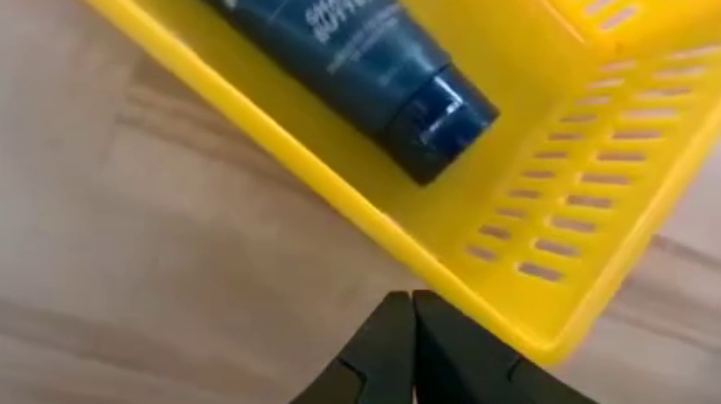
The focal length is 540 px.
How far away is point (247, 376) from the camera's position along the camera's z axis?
0.494 ft

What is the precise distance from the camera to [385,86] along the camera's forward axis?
0.456 ft

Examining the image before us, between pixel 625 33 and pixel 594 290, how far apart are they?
91mm

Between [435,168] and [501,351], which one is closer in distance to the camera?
[501,351]

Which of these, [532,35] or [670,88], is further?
[532,35]

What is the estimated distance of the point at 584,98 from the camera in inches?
6.39

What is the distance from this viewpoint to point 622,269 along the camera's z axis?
0.372 feet

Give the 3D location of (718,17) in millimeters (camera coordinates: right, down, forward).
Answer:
(95, -49, 141)

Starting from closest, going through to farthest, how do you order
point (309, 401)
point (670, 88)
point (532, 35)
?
1. point (309, 401)
2. point (670, 88)
3. point (532, 35)

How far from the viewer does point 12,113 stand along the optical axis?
0.457 feet

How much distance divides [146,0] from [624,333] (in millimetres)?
181

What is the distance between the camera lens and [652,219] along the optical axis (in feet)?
0.380

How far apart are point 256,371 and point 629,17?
0.150m

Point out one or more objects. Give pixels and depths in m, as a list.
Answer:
- navy tube [325, 9]: 0.135 m
- yellow basket [605, 153]: 0.138 m

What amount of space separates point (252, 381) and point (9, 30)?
0.372 ft

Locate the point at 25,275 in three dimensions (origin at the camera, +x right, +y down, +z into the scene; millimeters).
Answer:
(-87, 19, 139)

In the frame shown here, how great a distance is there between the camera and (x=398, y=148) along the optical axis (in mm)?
146

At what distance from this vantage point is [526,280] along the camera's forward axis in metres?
0.127
